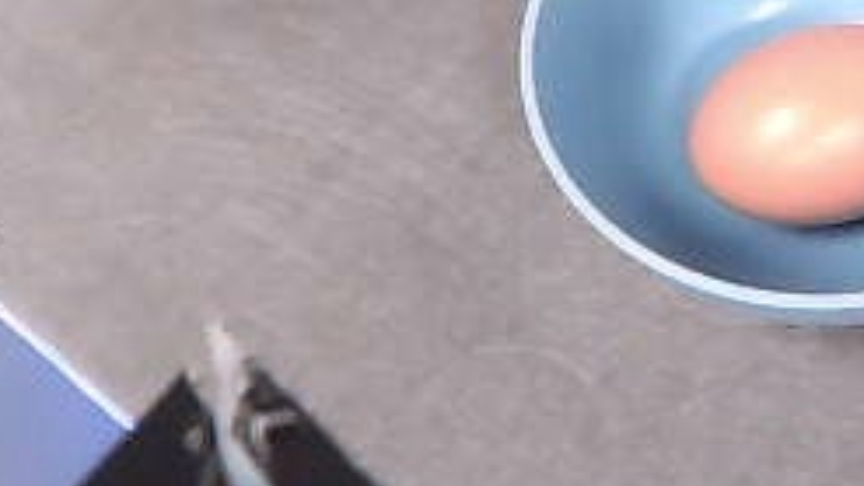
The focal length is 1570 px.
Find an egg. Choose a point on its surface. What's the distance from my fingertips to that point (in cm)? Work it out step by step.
Where the fingertips would meet: at (225, 407), depth ≈ 13.4 cm
Egg: at (823, 124), depth ≈ 33.7 cm
Ahead = object depth - fingertip depth = 33.7 - 13.4 = 20.3 cm
Right of the fingertips ≈ 12.7 cm
Down from the fingertips ≈ -2.1 cm
Total distance = √(ahead² + right² + down²) = √(20.3² + 12.7² + (-2.1)²) = 24.0 cm
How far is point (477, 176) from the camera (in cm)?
40.5
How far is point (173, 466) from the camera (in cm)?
10.9
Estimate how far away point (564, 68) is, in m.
0.36
